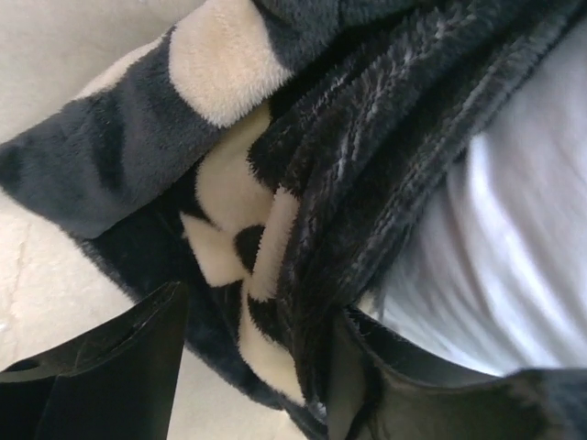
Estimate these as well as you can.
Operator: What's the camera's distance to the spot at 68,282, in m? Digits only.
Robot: 0.19
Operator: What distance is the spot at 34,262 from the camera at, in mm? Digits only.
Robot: 183
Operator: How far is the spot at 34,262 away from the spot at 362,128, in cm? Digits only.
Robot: 17
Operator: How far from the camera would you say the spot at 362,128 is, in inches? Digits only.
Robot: 4
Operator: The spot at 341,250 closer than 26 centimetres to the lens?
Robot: yes
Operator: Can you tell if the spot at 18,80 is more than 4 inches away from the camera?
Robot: yes
